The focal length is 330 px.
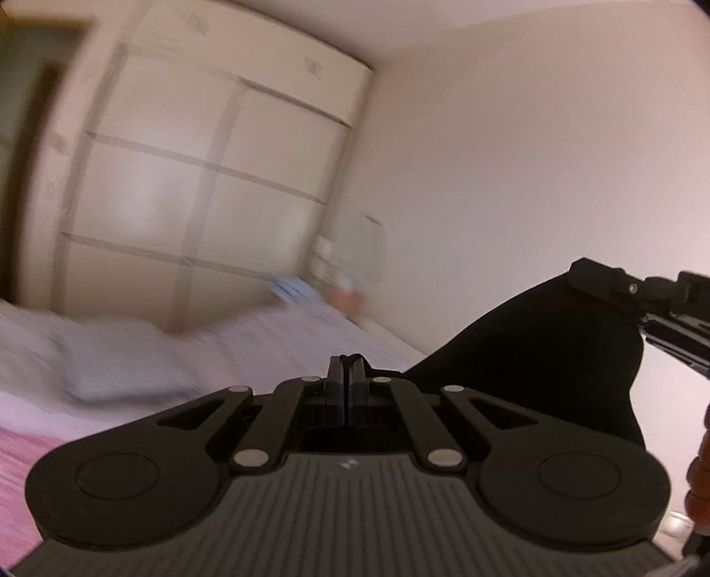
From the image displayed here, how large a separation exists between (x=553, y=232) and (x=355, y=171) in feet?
4.467

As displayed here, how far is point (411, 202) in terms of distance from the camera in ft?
5.460

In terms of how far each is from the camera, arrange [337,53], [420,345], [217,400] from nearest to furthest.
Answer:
1. [217,400]
2. [420,345]
3. [337,53]

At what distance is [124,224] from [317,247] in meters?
1.253

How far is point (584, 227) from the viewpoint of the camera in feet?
3.178

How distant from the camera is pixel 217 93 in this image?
166.4cm

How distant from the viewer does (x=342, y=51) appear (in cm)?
193.2

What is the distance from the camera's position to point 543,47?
43.05 inches

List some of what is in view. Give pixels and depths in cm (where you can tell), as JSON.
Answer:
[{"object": "bed", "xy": [16, 473]}, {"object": "black garment", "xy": [545, 355]}, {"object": "cream wardrobe", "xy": [213, 168], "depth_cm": 182.7}]

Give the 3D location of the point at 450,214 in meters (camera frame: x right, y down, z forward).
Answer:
(0.461, -0.337, 1.457)

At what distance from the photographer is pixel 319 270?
6.970 feet

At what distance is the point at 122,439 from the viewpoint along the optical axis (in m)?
0.058

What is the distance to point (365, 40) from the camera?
73.27 inches

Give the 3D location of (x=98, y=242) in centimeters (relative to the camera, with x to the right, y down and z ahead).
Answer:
(-148.4, -27.1, 155.5)

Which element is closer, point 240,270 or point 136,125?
point 136,125

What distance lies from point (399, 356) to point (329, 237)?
43.32 inches

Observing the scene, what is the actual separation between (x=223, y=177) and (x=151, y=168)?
0.470m
